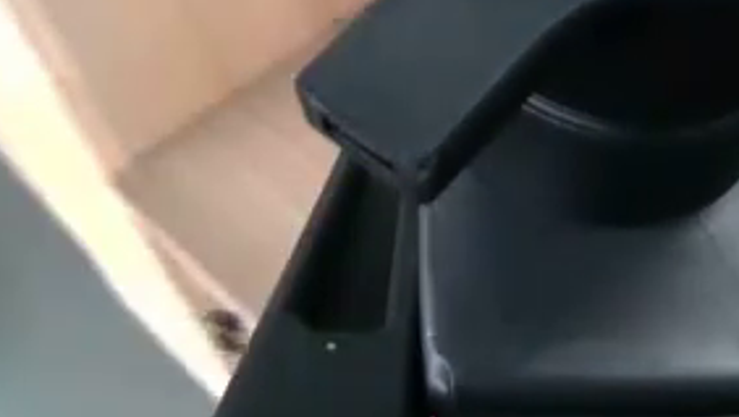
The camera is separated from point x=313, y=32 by 85.6 cm.
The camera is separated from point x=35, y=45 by 70.8 cm.
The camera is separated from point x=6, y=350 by 166.6 cm.
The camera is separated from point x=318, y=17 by 85.4 cm.
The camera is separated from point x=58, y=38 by 71.6 cm.
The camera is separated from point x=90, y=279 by 170.6 cm.
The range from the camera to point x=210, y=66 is 81.2 cm.
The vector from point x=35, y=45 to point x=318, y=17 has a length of 26.3 cm.
